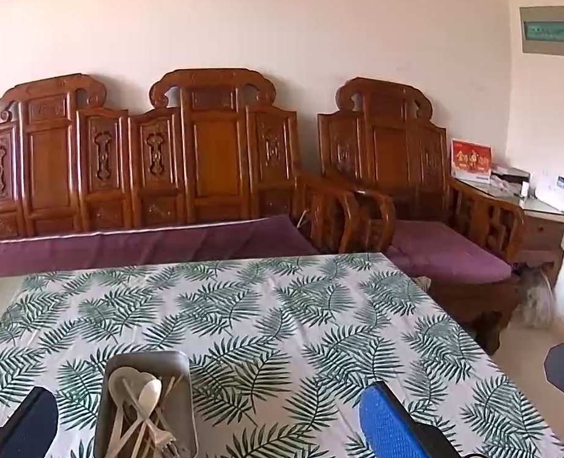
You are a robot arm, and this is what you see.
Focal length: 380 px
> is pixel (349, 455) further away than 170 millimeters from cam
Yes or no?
Yes
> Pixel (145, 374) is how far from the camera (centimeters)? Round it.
48 centimeters from the camera.
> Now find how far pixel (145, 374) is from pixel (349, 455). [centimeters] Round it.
It comes to 31 centimeters.
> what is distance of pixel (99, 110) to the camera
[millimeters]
Its depth is about 1352 millimeters.
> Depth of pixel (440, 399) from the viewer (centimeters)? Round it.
About 51 centimeters from the camera.
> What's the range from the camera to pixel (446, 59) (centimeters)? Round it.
About 170 centimeters from the camera.
